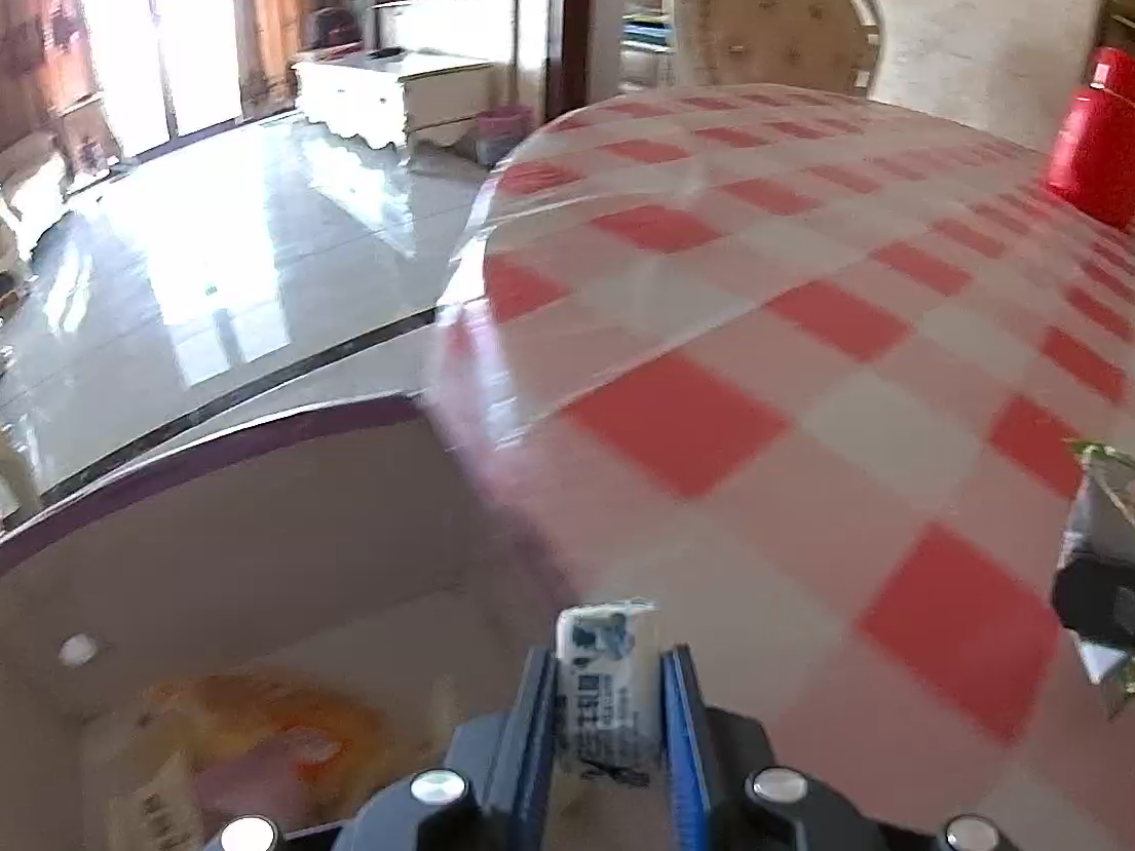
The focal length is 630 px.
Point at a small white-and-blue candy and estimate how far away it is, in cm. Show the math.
Position in the image: (604, 694)
Endpoints: (608, 604), (608, 777)
Size in pixels = 777 - 604 = 173 px
Actual size ≈ 3.4 cm
Depth = focal length × actual size / size in pixels = 630 × 3.4 / 173 = 12.4 cm
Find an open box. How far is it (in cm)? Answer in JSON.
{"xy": [203, 536], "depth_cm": 22.6}
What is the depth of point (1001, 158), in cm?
66.2
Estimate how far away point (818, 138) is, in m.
0.519
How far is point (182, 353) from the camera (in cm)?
155.2
